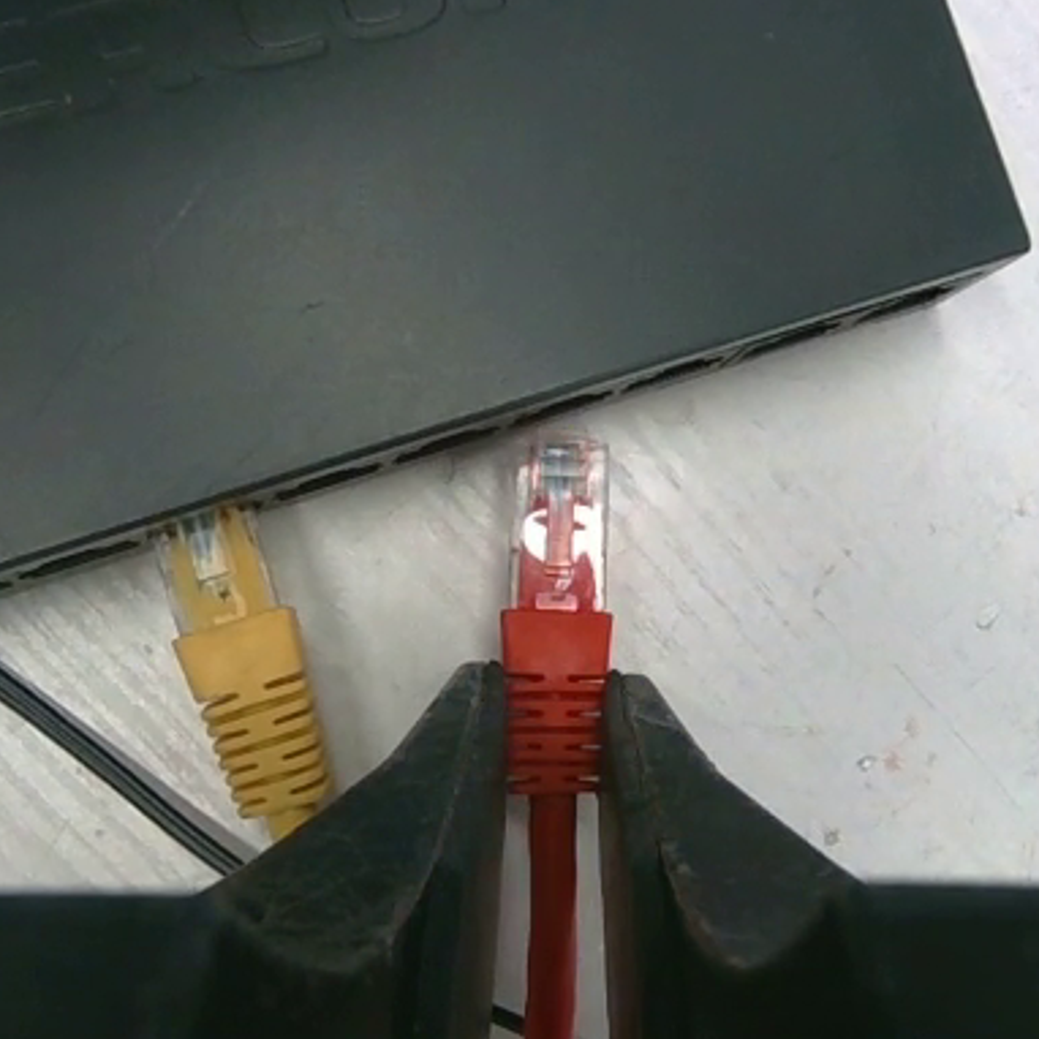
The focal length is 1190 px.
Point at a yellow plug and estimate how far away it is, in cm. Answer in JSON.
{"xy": [235, 648], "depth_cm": 13.0}
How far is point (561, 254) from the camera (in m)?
0.132
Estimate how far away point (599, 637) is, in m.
0.140
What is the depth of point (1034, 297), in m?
0.168
